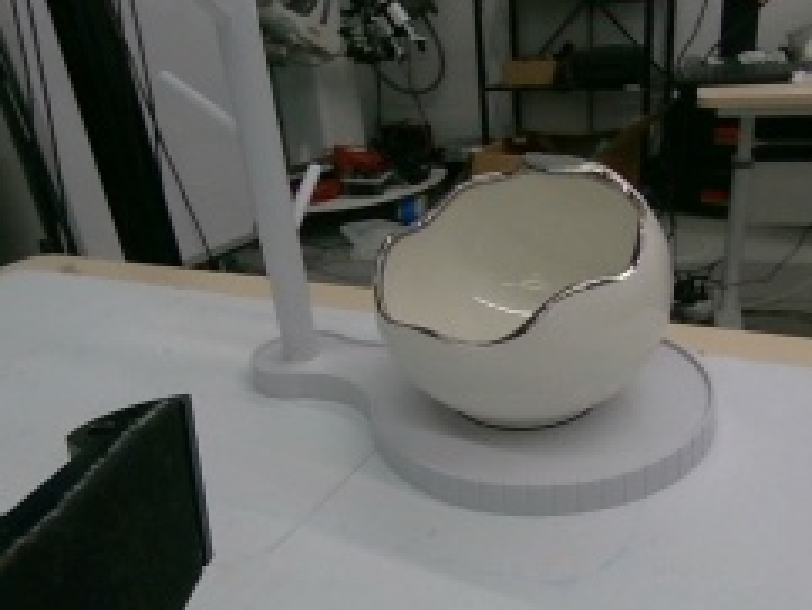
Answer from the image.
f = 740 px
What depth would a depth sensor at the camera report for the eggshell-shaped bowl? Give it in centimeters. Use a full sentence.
From the lens, the eggshell-shaped bowl is about 38.6 cm away.
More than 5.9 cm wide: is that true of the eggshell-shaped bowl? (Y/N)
Y
